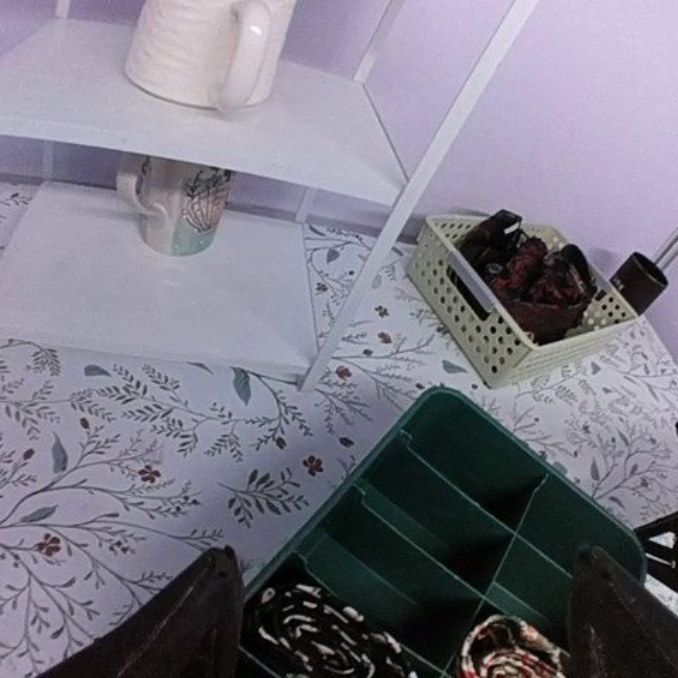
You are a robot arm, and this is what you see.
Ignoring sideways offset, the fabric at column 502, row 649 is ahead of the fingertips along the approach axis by 7.9 centimetres.
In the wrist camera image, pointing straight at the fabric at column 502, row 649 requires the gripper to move down.
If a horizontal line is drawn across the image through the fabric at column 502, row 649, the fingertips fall above it.
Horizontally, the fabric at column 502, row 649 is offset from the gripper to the right.
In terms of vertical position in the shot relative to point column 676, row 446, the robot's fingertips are further down.
